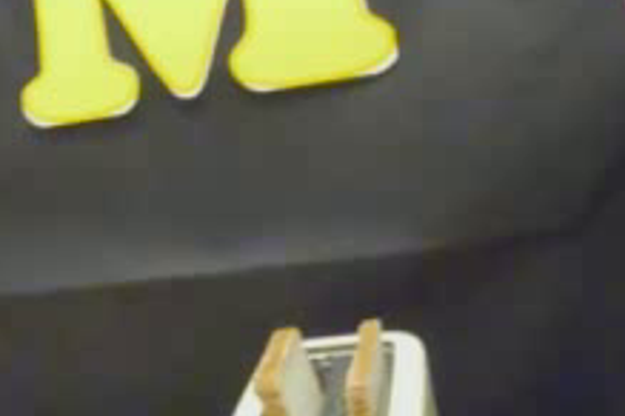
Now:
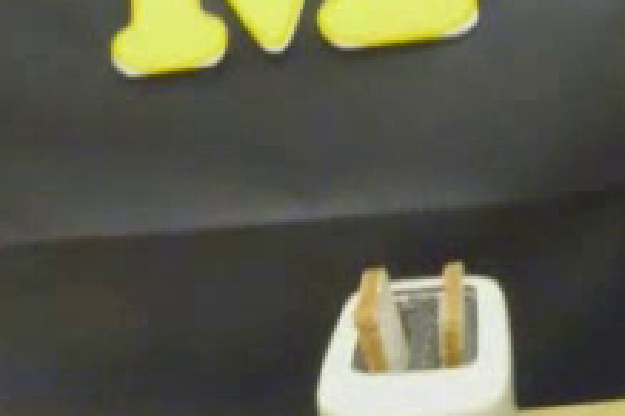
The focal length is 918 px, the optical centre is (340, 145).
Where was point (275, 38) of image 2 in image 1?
[187, 83]
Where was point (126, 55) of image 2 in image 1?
[37, 106]
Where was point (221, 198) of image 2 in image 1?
[138, 249]
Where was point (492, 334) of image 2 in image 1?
[407, 395]
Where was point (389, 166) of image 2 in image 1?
[310, 212]
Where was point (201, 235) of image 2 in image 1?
[120, 288]
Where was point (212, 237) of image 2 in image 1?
[132, 290]
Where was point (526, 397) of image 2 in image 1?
out of view
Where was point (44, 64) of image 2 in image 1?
out of view
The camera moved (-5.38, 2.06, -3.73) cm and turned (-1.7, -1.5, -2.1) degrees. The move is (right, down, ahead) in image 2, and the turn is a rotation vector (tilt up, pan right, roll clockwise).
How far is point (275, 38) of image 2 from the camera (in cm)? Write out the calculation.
Same point in image 1: (187, 83)
Lens distortion: too large to triangulate
Depth by eye ≈ 87.0 cm
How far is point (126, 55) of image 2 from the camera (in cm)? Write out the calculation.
Same point in image 1: (37, 106)
Lens distortion: too large to triangulate
Depth by eye ≈ 88.1 cm
